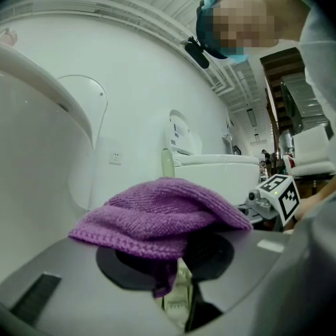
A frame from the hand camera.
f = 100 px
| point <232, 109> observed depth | 109.3 in. |
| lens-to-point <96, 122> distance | 13.3 in. |
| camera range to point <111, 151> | 23.8 in. |
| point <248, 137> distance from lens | 183.5 in. |
